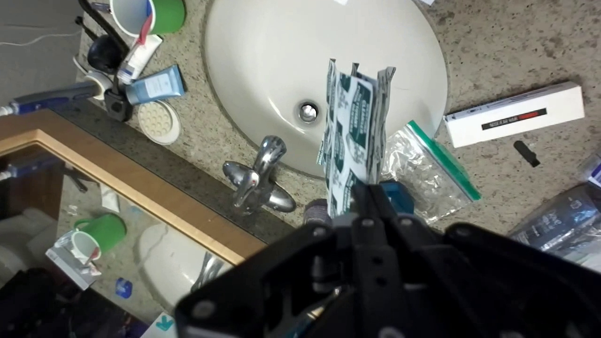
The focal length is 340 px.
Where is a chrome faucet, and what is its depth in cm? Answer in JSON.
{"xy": [258, 180], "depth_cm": 53.8}
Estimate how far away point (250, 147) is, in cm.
63.3
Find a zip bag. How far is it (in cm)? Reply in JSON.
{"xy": [418, 173], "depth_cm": 56.4}
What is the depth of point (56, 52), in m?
0.751
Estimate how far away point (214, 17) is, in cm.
55.5
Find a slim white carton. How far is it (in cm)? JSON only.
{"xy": [514, 115], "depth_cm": 45.1}
